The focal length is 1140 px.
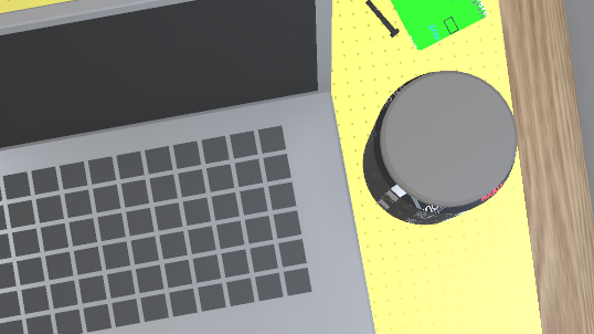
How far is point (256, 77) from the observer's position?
701 mm

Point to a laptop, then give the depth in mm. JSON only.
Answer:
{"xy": [98, 230], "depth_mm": 749}

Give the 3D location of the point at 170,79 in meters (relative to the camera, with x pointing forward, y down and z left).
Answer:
(0.674, -0.052, 0.075)

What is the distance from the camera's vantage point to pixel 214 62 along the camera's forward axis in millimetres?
659

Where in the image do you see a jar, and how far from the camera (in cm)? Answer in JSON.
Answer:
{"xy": [439, 147], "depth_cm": 62.4}

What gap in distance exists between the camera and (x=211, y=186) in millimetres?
751

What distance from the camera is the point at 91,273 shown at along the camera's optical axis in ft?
2.447

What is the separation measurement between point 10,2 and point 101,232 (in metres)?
0.170

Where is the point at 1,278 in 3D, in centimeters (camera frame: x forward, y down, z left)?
(74.5, 7.3, 19.3)

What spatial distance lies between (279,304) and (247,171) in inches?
3.52

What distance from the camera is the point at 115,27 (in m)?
0.580

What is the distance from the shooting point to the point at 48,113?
0.695 m

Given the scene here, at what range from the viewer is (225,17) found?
594 millimetres

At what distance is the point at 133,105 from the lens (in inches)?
27.95
